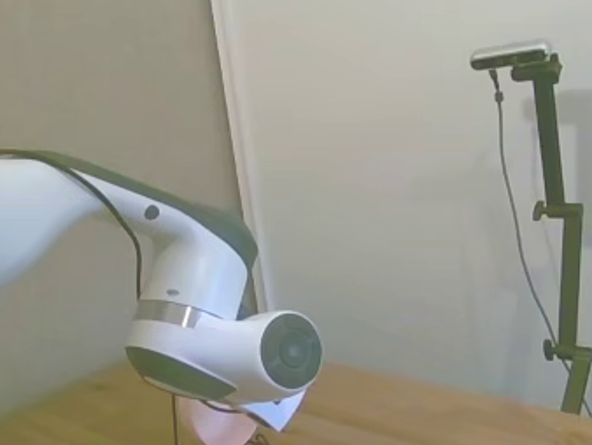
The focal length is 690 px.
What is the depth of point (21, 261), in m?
0.501
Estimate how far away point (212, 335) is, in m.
0.615
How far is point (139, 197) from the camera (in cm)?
59.7
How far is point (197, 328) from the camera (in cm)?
61.8
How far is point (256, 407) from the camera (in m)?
0.742
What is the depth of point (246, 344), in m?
0.610
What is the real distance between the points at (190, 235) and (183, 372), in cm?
12.6
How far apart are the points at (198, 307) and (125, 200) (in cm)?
11.7
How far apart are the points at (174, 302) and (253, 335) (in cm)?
7.9
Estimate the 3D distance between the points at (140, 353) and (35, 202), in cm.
17.5
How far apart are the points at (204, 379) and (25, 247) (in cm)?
20.6
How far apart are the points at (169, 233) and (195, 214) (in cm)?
3.1
